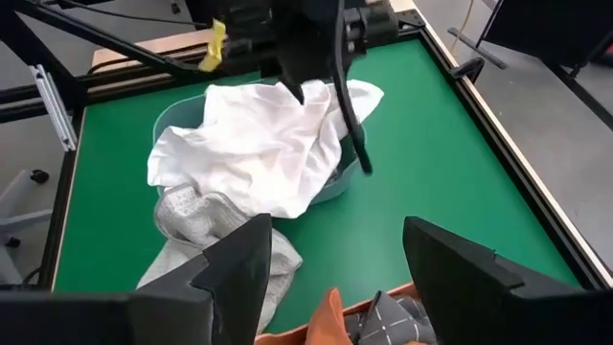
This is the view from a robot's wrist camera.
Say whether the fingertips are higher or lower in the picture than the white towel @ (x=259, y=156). lower
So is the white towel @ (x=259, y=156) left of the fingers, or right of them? left
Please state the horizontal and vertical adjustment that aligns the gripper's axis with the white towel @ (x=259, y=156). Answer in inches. 3.2 left / 2.6 down
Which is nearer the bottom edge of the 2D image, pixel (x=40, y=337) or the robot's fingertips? pixel (x=40, y=337)
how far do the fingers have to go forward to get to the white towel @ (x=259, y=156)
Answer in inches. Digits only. 11.7
